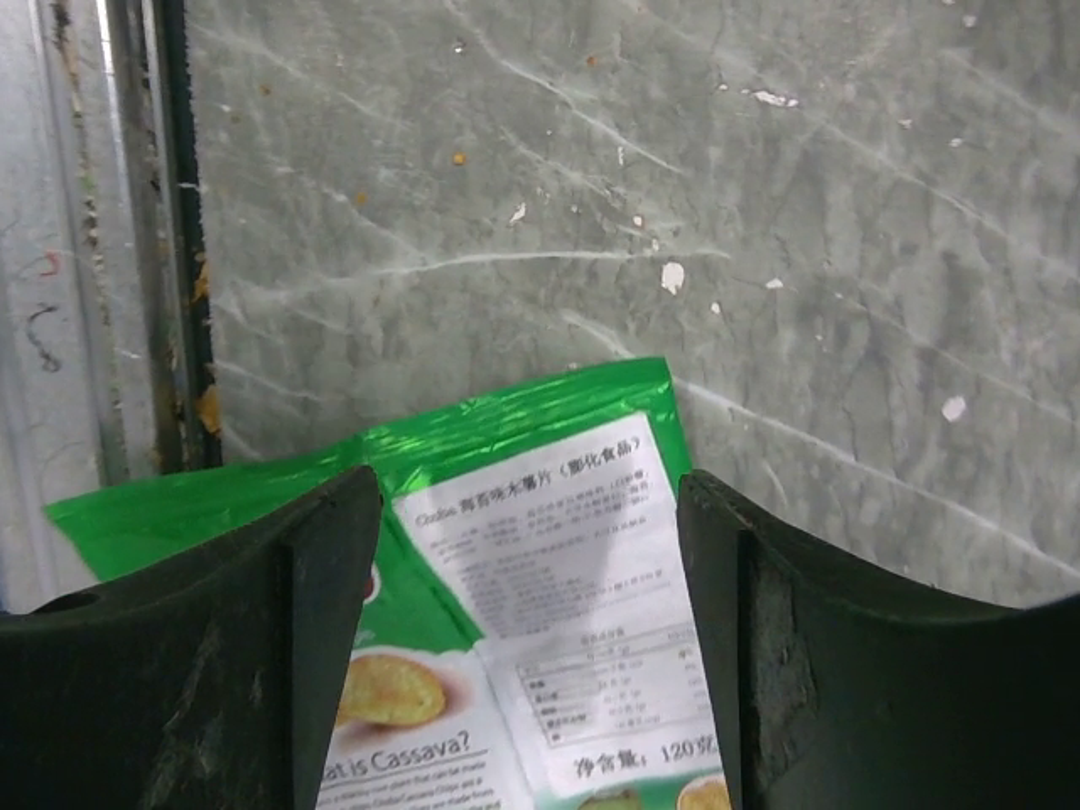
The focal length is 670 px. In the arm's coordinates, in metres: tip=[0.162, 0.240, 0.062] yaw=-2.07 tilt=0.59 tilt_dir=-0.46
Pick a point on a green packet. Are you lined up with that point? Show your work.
Green packet: pixel (527, 674)
Going straight down, the gripper lands at: (544, 428)
Offset right in the image ≈ -0.007 m
Offset up in the image ≈ -0.097 m
Image right, in the arm's axes = (cos(yaw), sin(yaw)) = (cos(-2.07), sin(-2.07)) = (-0.479, -0.878)
Image up, in the arm's axes = (-sin(yaw), cos(yaw)) = (0.878, -0.479)
Move = offset right × image right + offset up × image up = -0.007 × (-0.479, -0.878) + (-0.097) × (0.878, -0.479) = (-0.082, 0.053) m
New position = tip + move = (0.162, 0.240) + (-0.082, 0.053) = (0.080, 0.293) m
Length of the move = √((-0.082)² + 0.053²) = 0.098 m
Lined up (within 0.02 m)? 0.098 ≥ 0.02, so no
